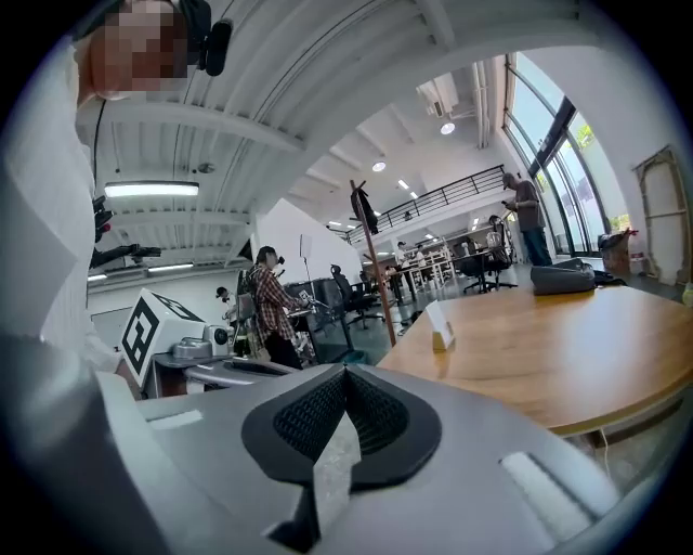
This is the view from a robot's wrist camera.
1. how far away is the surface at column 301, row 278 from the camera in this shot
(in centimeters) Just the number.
320.6
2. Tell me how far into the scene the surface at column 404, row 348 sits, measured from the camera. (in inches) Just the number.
21.0
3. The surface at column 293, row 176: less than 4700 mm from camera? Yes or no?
Yes
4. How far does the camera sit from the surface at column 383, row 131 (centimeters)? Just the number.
423.4
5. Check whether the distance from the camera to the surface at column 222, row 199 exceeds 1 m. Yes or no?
Yes
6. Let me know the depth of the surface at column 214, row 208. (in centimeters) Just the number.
226.7
